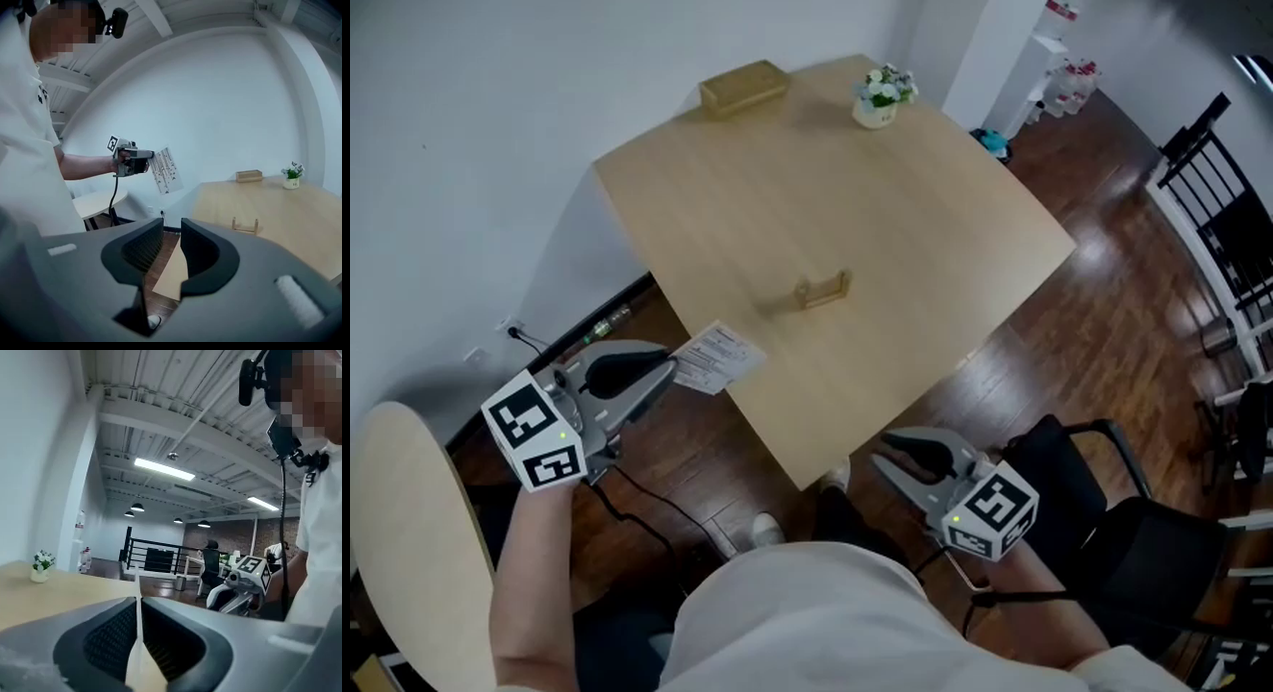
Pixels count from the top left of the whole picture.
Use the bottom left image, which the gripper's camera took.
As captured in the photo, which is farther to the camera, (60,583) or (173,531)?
(173,531)

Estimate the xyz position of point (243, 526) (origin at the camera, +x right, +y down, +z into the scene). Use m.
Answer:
(2.290, 0.158, 4.579)

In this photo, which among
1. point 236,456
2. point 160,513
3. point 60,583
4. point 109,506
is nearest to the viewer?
point 60,583

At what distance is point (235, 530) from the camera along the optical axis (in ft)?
15.396

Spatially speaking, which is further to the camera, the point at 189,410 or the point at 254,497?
the point at 254,497

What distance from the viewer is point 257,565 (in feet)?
1.101

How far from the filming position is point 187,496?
4.220m

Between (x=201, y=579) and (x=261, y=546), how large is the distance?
2523 millimetres

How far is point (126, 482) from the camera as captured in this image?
3.836m

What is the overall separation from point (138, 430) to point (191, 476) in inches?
46.80

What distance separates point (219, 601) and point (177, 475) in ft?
7.732

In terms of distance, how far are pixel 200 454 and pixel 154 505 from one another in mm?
2040

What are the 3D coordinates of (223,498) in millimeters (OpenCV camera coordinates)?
(1517, -642, 4243)

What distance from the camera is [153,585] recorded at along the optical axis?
9.271ft

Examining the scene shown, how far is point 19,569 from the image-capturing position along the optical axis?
0.577m

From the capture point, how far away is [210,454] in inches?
102.36

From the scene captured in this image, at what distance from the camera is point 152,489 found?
406.0 centimetres

